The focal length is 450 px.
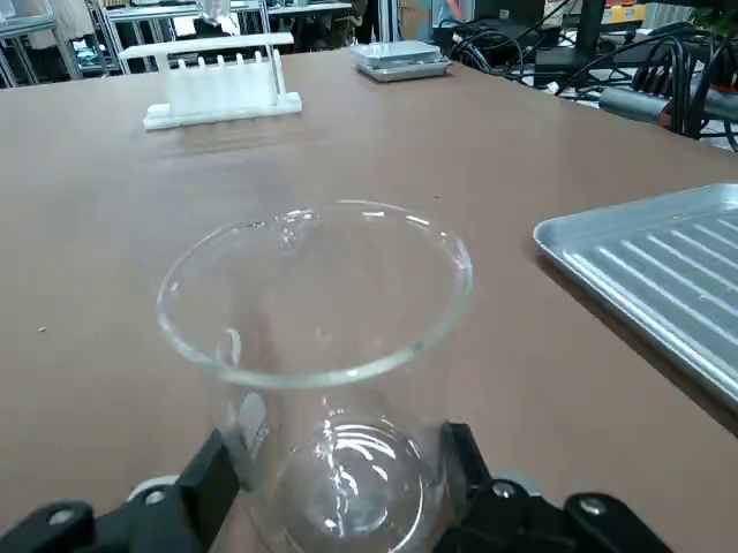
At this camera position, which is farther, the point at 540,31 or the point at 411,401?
the point at 540,31

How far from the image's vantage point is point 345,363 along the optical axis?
0.206 meters

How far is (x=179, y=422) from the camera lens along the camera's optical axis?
0.199 meters

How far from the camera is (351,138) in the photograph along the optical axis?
53.3 centimetres

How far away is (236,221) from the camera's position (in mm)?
364

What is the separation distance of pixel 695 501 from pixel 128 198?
0.460 metres

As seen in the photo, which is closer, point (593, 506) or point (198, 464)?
point (593, 506)

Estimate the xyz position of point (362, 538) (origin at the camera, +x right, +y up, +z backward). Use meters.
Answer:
(-0.003, -0.088, -0.151)

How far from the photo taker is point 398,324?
19.6 centimetres

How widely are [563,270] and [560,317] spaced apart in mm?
41

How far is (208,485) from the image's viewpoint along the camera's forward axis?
0.115m

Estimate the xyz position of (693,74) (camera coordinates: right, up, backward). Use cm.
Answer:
(34.7, 22.0, -47.6)

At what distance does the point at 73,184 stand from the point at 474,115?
475mm

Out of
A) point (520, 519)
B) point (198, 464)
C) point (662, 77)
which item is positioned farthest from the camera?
point (662, 77)

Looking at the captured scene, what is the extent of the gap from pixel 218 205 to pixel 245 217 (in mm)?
39

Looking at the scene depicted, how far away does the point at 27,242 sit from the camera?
35.8cm

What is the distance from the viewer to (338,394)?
0.602ft
